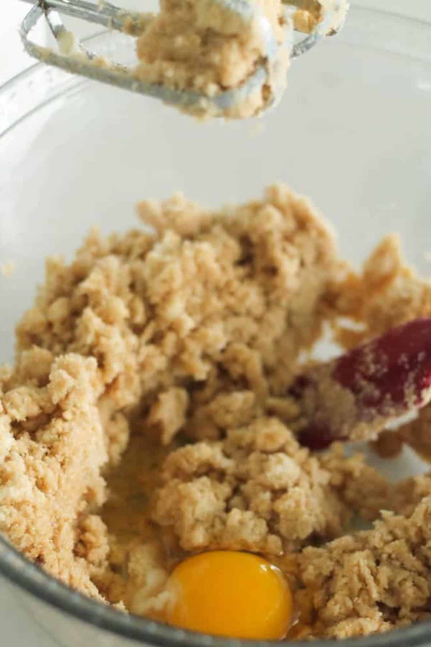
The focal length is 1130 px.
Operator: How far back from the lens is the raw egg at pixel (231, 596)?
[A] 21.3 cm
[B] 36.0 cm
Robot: [B] 36.0 cm
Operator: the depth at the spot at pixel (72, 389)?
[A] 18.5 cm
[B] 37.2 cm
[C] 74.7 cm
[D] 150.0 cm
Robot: [B] 37.2 cm
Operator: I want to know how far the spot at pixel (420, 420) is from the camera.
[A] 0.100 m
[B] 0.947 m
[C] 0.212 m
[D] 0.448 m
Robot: [D] 0.448 m
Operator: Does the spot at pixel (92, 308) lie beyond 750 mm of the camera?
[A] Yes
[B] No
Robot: [B] No
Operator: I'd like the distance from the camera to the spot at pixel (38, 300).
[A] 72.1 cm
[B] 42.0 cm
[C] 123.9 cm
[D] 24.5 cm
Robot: [B] 42.0 cm
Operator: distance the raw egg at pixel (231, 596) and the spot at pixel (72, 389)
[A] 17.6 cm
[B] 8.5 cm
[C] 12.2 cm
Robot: [B] 8.5 cm
